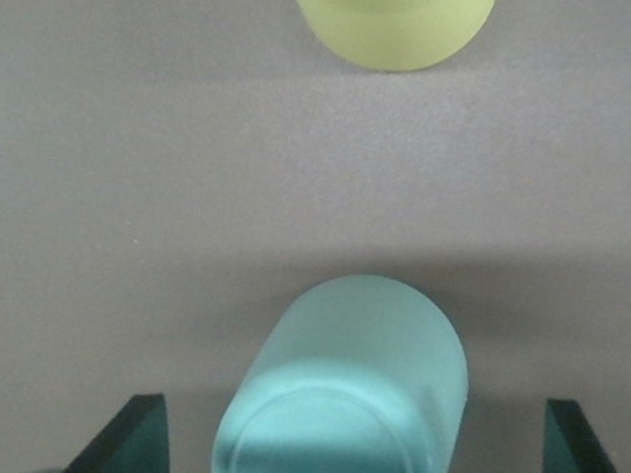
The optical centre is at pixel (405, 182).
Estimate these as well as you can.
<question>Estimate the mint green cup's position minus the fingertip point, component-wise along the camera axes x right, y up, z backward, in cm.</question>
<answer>(-0.5, 0.1, 1.0)</answer>
